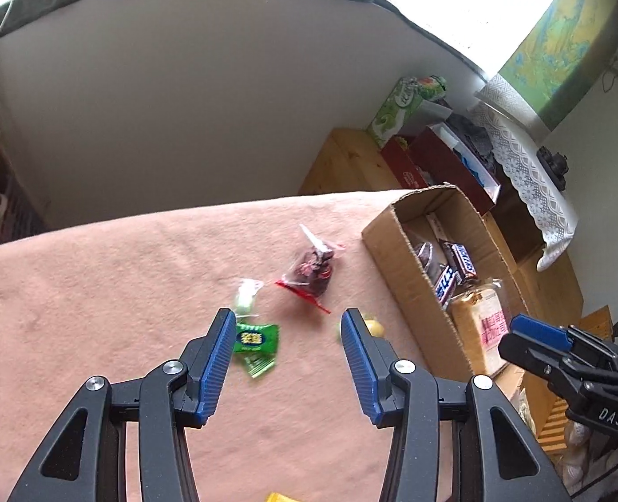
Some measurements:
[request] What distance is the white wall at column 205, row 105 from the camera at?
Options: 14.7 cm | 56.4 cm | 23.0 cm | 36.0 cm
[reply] 56.4 cm
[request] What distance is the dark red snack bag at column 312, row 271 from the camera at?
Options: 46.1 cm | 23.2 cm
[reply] 23.2 cm
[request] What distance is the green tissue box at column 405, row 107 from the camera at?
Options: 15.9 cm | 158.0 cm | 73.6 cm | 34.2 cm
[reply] 73.6 cm
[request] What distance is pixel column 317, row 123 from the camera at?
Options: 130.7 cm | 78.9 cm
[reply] 78.9 cm
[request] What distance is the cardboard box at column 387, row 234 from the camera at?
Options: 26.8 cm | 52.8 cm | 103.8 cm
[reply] 26.8 cm
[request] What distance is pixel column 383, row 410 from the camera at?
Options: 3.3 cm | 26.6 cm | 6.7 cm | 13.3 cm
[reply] 6.7 cm
